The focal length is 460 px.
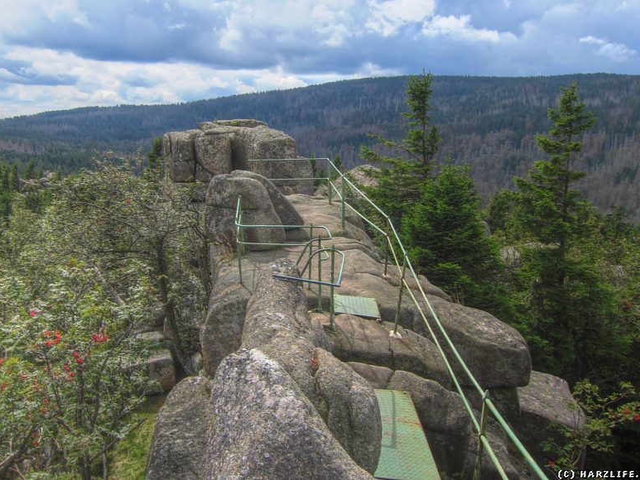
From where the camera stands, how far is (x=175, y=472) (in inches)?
199

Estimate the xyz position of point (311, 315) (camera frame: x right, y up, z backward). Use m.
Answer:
(-0.15, -1.37, -8.23)

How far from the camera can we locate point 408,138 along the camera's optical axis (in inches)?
1033

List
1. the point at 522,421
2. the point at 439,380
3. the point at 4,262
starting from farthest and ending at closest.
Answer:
the point at 4,262
the point at 522,421
the point at 439,380

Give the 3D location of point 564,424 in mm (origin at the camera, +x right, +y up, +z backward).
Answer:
(5584, -4229, -10389)

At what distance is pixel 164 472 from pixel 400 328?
196 inches

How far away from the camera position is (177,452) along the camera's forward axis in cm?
516

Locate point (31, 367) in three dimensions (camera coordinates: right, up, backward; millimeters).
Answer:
(-6852, -3022, -10868)

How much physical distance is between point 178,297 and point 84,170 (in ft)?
20.1

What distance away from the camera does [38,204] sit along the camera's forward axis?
72.8m

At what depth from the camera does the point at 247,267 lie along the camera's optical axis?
10.4 metres

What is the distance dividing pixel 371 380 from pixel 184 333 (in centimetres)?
1312

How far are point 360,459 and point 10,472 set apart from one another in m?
15.5

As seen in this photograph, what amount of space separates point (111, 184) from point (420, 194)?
52.4 feet

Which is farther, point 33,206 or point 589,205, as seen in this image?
point 33,206

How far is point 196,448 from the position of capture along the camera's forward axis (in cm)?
525

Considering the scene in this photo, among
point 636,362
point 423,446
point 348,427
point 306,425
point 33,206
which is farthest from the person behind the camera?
point 33,206

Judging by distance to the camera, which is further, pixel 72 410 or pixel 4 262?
pixel 4 262

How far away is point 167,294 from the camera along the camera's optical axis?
17418 millimetres

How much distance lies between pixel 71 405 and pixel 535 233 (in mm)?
18444

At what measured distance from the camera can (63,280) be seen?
38.9 ft

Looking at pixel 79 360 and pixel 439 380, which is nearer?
pixel 439 380

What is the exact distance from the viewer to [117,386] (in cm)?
1223
